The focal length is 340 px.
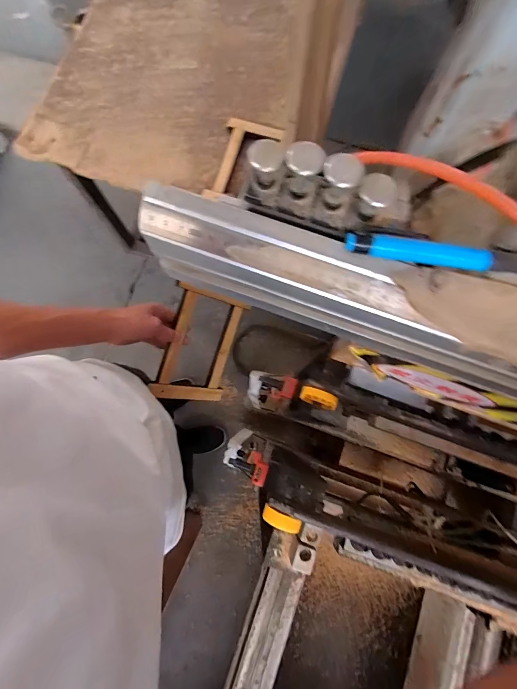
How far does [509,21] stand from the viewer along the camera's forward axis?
0.508m

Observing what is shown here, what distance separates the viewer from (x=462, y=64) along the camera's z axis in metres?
0.588

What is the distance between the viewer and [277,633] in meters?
1.033

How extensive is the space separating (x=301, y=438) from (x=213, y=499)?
469mm

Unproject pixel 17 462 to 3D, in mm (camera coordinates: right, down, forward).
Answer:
(-160, 78, 224)

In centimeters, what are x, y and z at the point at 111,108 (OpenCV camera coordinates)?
(-40.9, -65.7, 94.3)

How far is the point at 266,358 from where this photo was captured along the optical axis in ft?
4.983

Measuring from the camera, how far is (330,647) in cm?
130.8

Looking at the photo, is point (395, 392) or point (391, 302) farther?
point (395, 392)

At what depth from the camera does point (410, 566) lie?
0.499 m

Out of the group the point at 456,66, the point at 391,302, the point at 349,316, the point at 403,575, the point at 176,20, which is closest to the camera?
the point at 391,302

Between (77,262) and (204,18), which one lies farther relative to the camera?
(77,262)

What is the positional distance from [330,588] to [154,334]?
133.1cm

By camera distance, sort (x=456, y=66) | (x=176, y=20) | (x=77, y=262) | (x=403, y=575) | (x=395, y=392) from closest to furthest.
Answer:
(x=395, y=392) < (x=403, y=575) < (x=456, y=66) < (x=176, y=20) < (x=77, y=262)

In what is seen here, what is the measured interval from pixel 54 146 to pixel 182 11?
2.052 ft

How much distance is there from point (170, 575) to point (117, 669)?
670 mm

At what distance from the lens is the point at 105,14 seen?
40.28 inches

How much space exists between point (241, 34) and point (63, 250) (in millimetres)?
1320

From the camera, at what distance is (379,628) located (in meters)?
1.330

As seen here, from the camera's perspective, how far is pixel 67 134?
0.897 meters

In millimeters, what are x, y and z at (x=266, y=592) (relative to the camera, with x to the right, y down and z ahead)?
(27, 778, 1060)

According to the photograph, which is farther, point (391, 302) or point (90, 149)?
point (90, 149)

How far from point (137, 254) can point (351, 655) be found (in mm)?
1868
